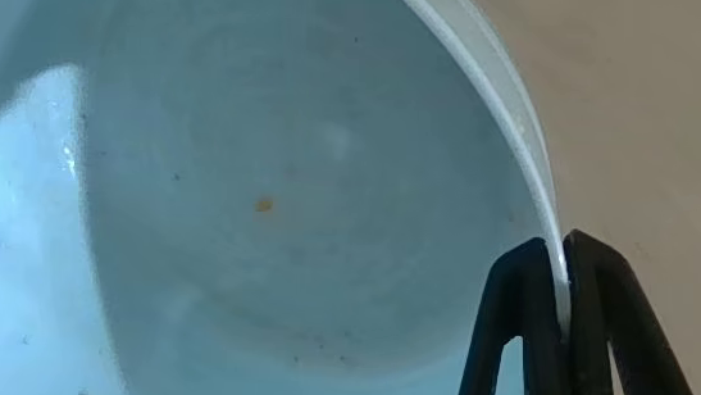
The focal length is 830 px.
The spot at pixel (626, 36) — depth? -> roughly 43.7 cm
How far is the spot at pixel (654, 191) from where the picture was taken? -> roughly 39.7 cm
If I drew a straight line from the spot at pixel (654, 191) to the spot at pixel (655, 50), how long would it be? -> roughly 8.6 cm
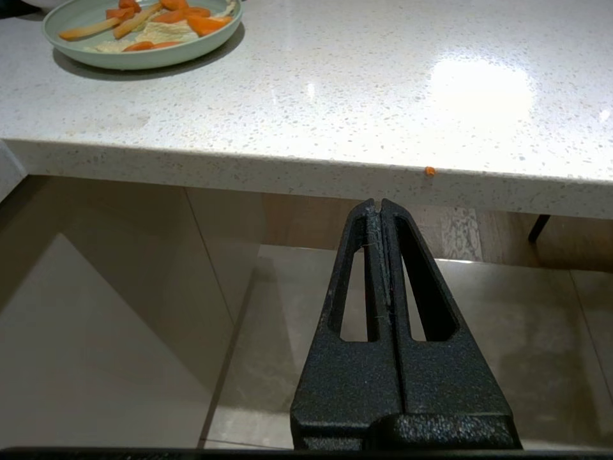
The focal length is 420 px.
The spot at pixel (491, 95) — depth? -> roughly 36.0 cm
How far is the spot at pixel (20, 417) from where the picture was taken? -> roughly 41.5 cm
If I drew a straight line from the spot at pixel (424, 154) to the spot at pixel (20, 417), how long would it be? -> roughly 44.5 cm
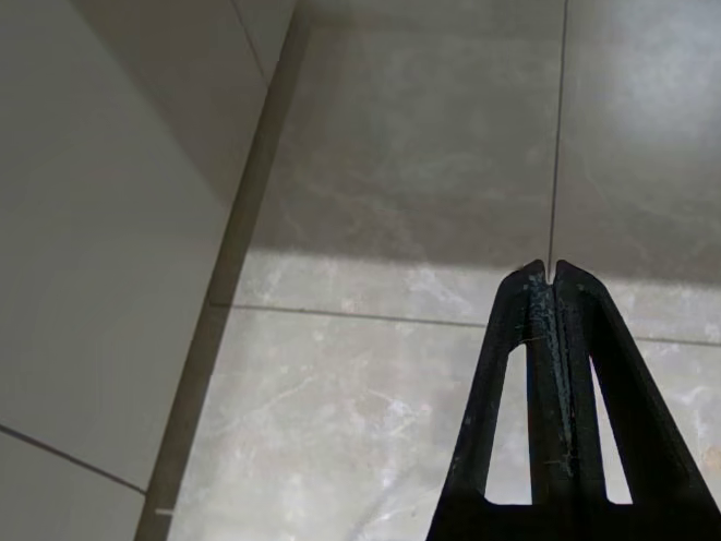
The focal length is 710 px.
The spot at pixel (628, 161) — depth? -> roughly 89.9 cm
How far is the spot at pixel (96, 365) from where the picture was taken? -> roughly 59.2 cm
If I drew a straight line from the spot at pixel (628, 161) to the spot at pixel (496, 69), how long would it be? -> roughly 24.3 cm
